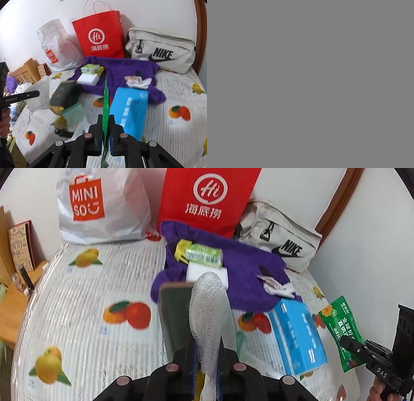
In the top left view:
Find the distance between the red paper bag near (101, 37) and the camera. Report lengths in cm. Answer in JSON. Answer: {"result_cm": 42.2}
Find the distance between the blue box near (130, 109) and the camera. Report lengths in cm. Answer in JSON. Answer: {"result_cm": 19.5}
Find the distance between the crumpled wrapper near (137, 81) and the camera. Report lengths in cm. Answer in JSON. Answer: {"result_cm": 30.8}
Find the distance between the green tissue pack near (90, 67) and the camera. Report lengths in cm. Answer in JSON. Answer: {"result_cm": 37.1}
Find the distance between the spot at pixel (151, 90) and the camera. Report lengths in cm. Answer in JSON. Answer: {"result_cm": 24.9}
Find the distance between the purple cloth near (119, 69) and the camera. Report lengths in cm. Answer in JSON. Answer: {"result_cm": 42.7}
